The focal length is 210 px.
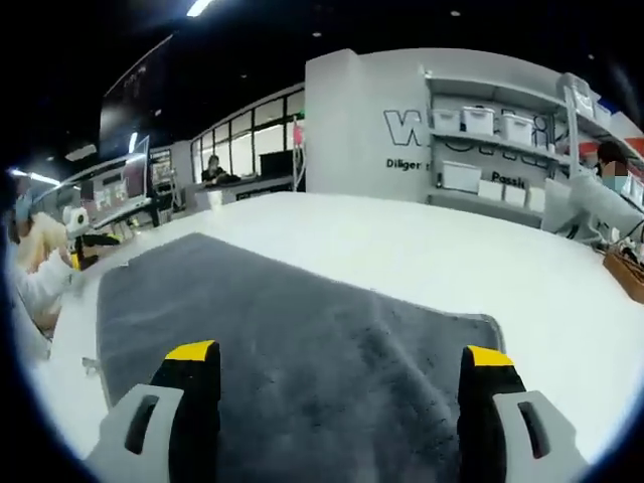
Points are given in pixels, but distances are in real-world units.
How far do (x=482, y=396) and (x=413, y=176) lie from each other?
8.491ft

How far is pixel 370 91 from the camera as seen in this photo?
2.09 m

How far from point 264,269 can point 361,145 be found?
2571mm

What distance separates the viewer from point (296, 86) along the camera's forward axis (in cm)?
303.9

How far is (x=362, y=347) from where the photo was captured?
0.17 m

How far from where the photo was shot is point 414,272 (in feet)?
1.03

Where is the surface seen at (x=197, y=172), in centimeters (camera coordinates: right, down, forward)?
(-462.8, -271.3, 580.5)

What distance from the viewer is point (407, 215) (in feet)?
2.11

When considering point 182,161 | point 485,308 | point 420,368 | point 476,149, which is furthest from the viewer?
point 182,161

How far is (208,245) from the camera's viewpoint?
43.7 centimetres

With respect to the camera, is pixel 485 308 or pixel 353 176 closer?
pixel 485 308

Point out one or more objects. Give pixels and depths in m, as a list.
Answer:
- towel (302, 372): 0.151 m

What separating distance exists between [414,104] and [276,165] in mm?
2799

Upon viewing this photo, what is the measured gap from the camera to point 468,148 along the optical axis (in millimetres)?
1801

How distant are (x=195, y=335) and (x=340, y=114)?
2.90m

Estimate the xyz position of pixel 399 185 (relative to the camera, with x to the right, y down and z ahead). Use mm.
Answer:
(807, -811, 2422)

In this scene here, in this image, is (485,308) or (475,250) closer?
(485,308)

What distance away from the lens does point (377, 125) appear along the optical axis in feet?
7.40
